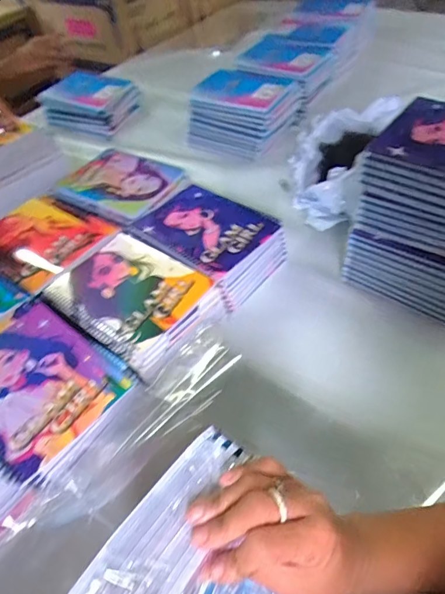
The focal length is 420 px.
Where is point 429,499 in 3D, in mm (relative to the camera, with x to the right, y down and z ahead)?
(216, 211, 440)

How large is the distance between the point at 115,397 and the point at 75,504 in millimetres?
130

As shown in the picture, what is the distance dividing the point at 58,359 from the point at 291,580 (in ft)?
1.185

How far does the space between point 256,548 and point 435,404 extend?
363 mm

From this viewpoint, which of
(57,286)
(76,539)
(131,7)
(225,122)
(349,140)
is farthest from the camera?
(131,7)

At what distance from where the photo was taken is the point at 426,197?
48.7 centimetres

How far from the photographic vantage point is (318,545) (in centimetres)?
24.7

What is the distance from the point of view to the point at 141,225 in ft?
2.219

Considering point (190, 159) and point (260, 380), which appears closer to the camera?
point (260, 380)

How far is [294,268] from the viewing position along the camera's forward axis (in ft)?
2.302

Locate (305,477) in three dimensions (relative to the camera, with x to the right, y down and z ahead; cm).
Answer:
(9.3, 20.2, 47.4)

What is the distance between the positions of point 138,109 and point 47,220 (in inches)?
21.53

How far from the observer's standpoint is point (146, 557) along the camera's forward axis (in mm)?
263

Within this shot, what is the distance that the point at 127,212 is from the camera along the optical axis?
70.6 cm

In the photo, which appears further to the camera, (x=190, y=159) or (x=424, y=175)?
(x=190, y=159)

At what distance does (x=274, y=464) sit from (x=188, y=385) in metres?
0.291

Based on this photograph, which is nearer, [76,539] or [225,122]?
[76,539]

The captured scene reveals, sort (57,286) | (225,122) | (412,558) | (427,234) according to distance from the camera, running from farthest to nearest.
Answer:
(225,122) → (57,286) → (427,234) → (412,558)

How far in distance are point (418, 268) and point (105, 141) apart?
0.832 metres

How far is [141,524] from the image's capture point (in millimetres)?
277

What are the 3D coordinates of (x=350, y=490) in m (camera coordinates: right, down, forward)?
(0.140, 0.211, 0.462)

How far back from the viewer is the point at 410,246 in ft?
1.764

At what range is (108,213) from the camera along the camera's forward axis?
71.4cm
